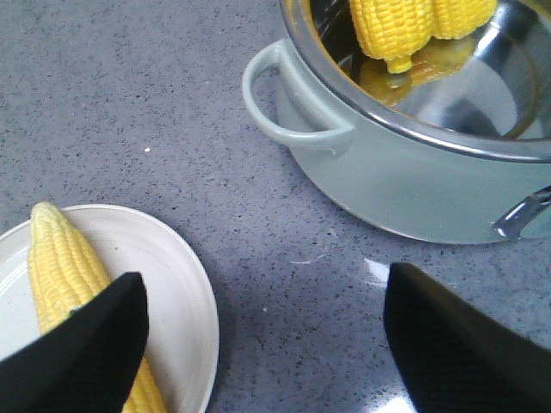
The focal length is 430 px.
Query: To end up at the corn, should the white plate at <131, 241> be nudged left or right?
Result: right
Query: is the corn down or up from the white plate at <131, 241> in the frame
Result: up
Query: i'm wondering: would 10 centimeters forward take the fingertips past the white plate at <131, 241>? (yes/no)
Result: no
